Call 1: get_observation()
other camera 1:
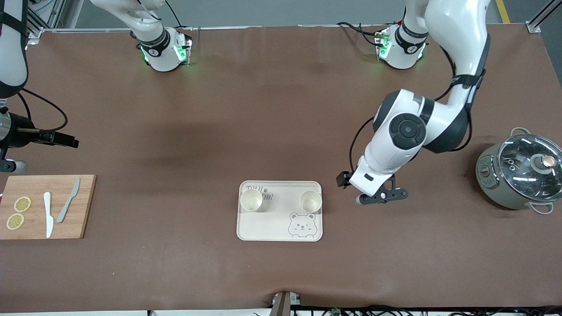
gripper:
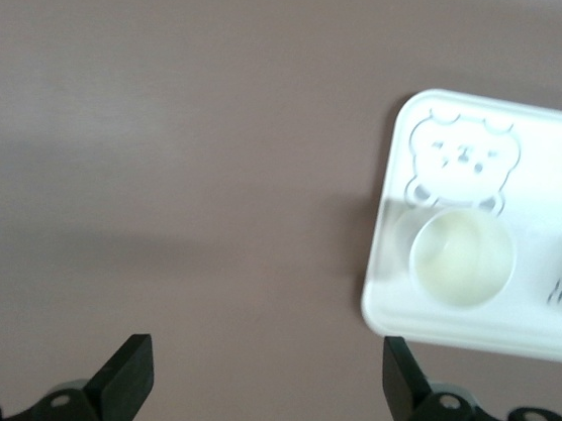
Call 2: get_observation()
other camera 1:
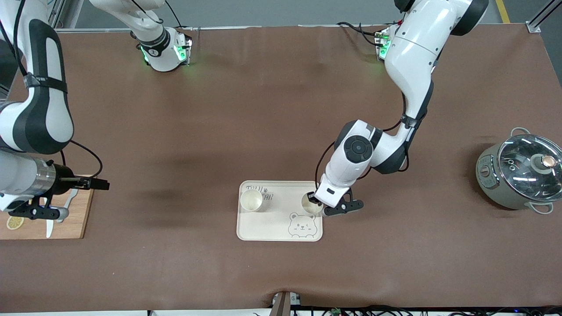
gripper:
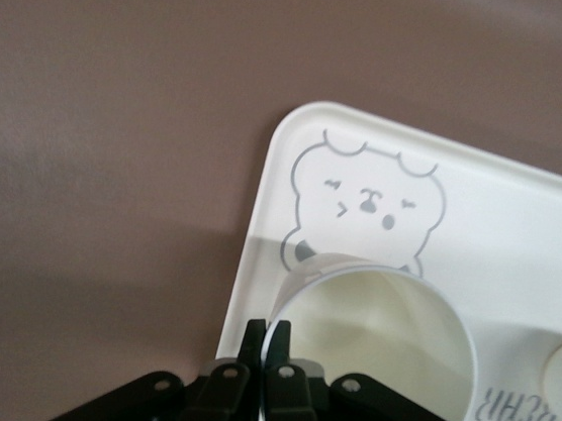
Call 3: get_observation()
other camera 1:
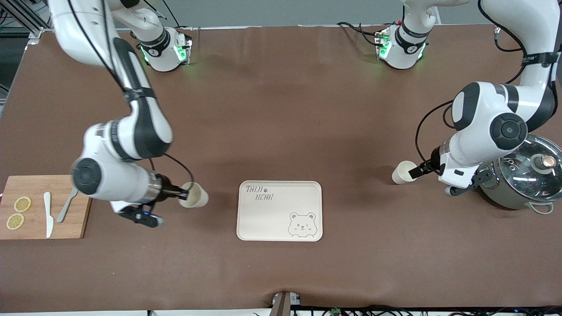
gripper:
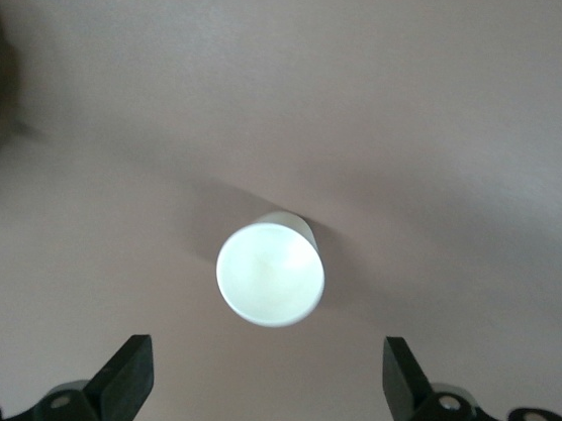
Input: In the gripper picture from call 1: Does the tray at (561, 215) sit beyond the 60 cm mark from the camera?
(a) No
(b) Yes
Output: (a)
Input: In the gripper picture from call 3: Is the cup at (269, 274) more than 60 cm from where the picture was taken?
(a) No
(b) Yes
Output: (a)
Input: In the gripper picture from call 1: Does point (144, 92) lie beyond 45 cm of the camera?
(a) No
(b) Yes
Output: (a)
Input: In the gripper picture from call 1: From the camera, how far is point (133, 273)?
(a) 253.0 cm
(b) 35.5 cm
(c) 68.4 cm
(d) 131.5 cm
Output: (b)
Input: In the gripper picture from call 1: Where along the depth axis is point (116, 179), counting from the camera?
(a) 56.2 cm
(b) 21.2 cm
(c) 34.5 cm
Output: (c)
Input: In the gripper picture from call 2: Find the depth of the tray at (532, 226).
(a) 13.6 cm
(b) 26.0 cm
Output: (b)
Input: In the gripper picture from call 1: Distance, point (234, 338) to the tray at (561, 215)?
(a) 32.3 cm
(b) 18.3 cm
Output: (a)
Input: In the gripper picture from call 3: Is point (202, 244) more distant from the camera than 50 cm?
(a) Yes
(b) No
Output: (b)
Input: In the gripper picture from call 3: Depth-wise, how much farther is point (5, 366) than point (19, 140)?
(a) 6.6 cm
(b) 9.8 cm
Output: (a)
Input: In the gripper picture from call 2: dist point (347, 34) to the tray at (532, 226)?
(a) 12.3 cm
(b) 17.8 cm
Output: (b)
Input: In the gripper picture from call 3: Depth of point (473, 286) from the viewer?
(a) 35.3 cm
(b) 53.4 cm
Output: (a)
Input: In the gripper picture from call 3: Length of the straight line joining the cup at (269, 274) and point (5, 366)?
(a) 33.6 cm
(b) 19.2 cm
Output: (a)
